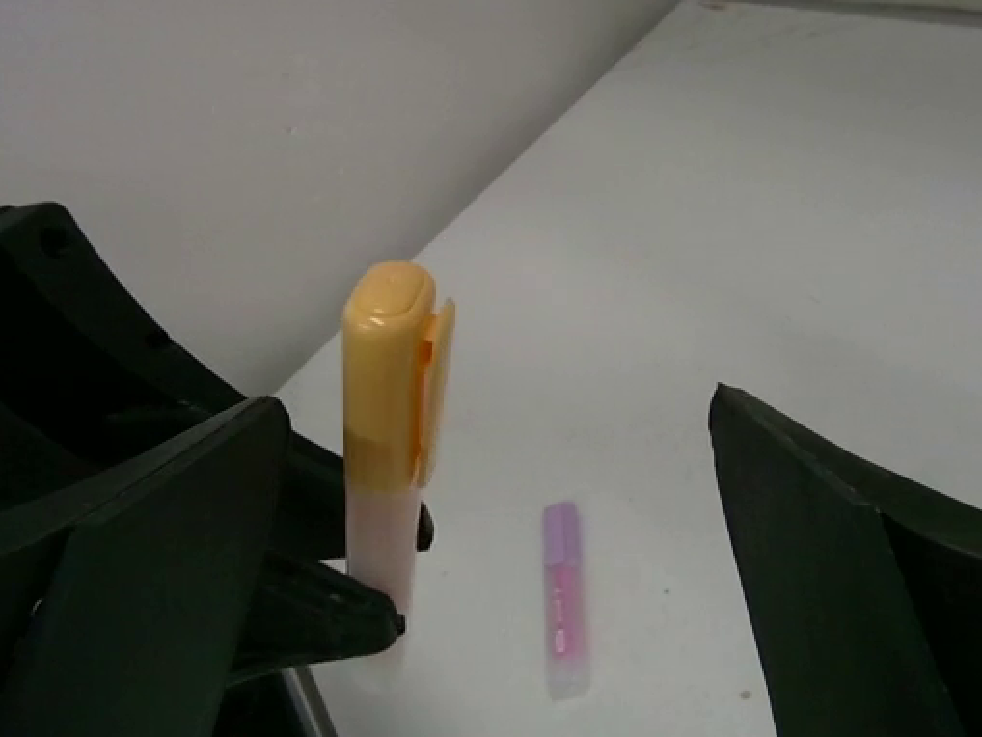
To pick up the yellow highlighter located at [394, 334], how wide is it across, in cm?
Around 1.8 cm, I'd say.
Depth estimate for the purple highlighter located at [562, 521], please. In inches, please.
I'd say 19.4 in.
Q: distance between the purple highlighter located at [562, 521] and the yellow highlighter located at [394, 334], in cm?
~38.6 cm
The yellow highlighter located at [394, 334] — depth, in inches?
The camera is 5.2 in from the yellow highlighter located at [394, 334].
